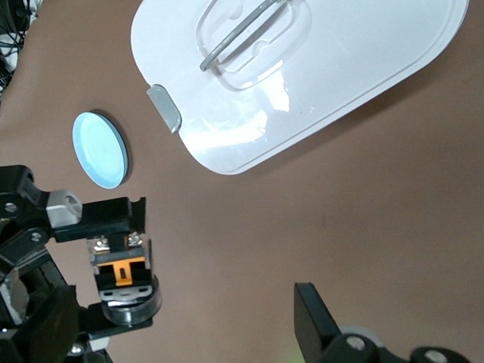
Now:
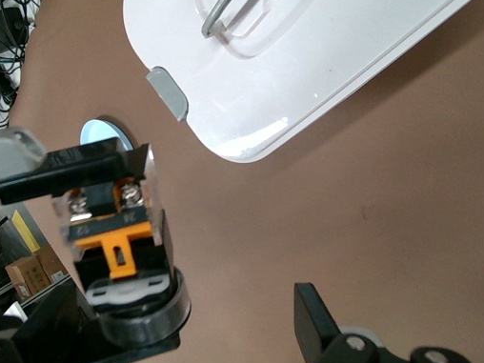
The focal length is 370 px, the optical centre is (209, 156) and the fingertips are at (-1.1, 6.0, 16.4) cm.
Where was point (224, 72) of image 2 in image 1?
[215, 99]
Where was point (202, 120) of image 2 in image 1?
[192, 135]
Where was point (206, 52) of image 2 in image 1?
[201, 80]
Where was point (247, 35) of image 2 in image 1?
[237, 72]
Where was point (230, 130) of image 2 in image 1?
[215, 146]
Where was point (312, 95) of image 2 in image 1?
[286, 128]
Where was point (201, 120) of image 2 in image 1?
[192, 135]
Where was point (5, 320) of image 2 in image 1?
[36, 300]
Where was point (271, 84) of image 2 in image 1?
[253, 114]
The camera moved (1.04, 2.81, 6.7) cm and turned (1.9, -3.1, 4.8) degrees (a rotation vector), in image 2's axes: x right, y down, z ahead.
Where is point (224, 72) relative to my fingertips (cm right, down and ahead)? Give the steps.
Same point in image 1: (215, 99)
Lens distortion: small
With the camera's turn undone = (215, 99) rotated by (-1.9, 3.1, -4.8) degrees = (231, 110)
Shift in y = 110 - 72 = 38 px
Pixels from centre = 110 - 156 = -46 px
Depth = (focal length * move down - pixels from centre * move ahead) / shift = (370 * 2.81 - (-46) * 6.7) / 38 = (1039.7 - (-308.2)) / 38 = 1347.9 / 38 = 35.5 cm
Right of the camera = (x - centre x) * depth / focal length = (224 - 209) * 35.5 / 370 = 1.4 cm
Down from the camera = (y - centre y) * depth / focal length = (72 - 156) * 35.5 / 370 = -8.1 cm
From the fingertips = (right, down, depth) - fingertips = (1.4, -8.1, 35.5) - (-1.1, 6.0, 16.4) = (2.5, -14.1, 19.1) cm
Would the fingertips close on that exact spot? no
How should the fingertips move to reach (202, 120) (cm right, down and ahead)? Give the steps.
Same point in image 1: (192, 135)
Lens distortion: small
With the camera's turn undone = (192, 135) rotated by (-1.9, 3.1, -4.8) degrees = (211, 148)
Shift in y = 148 - 120 = 28 px
Pixels from centre = 148 - 156 = -8 px
Depth = (focal length * move down - pixels from centre * move ahead) / shift = (370 * 2.81 - (-8) * 6.7) / 28 = (1039.7 - (-53.6)) / 28 = 1093.3 / 28 = 39.0 cm
Right of the camera = (x - centre x) * depth / focal length = (202 - 209) * 39.0 / 370 = -0.7 cm
Down from the camera = (y - centre y) * depth / focal length = (120 - 156) * 39.0 / 370 = -3.8 cm
From the fingertips = (right, down, depth) - fingertips = (-0.7, -3.8, 39.0) - (-1.1, 6.0, 16.4) = (0.4, -9.8, 22.6) cm
Would the fingertips close on that exact spot? no
